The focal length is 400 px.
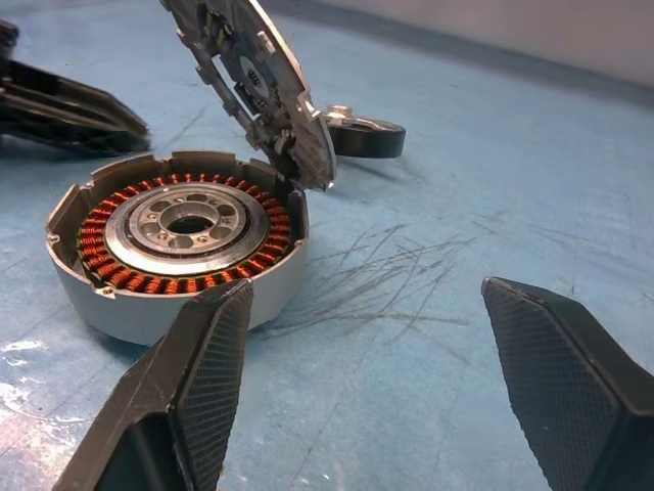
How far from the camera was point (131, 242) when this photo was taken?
0.478ft

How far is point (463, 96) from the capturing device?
1.278 ft

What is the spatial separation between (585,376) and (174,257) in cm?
12.4

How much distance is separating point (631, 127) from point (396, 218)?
0.312m

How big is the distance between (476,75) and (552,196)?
24.4 centimetres

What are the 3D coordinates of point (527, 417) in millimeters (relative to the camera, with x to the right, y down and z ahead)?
(43, 36, 83)

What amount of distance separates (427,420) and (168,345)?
0.100 m

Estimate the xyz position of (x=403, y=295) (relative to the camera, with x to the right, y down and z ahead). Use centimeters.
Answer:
(3.5, 2.2, 17.9)

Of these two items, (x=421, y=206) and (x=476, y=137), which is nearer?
(x=421, y=206)

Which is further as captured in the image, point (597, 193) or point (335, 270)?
point (597, 193)

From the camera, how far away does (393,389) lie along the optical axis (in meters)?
0.144

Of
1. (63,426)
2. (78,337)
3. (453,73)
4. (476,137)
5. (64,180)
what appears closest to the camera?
(63,426)

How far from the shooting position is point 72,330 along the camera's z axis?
14.7 cm

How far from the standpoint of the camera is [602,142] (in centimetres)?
34.3

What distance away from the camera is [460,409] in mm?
141

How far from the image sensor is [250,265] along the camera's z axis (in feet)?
0.480

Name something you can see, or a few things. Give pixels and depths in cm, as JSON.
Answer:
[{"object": "motor housing", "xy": [180, 239], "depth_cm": 14.9}]

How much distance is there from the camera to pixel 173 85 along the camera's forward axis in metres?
0.332
